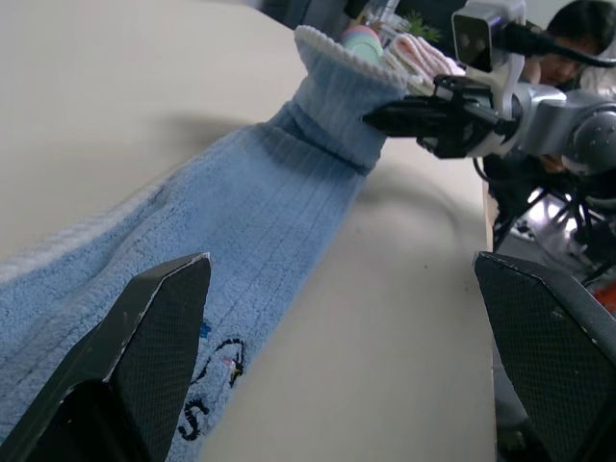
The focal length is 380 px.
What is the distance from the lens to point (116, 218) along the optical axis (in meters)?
0.188

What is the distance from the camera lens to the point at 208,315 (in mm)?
166

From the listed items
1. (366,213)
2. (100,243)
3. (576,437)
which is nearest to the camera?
(576,437)

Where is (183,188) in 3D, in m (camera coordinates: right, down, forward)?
(-0.068, -0.024, 0.210)

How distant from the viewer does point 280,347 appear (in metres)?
0.181

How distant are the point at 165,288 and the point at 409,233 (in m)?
0.279

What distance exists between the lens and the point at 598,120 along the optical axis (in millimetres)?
318

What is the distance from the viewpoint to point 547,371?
0.071 meters

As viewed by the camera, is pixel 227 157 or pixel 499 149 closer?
pixel 227 157

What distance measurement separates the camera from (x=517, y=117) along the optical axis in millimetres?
312

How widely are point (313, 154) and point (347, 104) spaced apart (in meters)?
0.048

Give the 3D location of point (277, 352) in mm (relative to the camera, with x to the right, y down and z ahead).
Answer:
(-13, 57, 178)

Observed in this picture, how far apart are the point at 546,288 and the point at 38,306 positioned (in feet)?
0.514

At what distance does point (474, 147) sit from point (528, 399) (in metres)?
0.271

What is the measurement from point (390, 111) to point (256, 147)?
0.105m

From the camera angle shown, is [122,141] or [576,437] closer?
[576,437]

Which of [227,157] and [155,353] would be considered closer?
[155,353]

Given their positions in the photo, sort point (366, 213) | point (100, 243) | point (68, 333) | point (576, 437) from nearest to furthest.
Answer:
point (576, 437)
point (68, 333)
point (100, 243)
point (366, 213)

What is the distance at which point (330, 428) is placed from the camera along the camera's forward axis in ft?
0.525

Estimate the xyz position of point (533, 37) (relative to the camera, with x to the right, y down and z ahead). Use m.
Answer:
(0.156, -0.134, 0.256)

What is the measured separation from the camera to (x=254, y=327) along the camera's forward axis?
175 mm

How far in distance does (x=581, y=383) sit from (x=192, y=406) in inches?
4.83

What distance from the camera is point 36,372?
0.117 meters
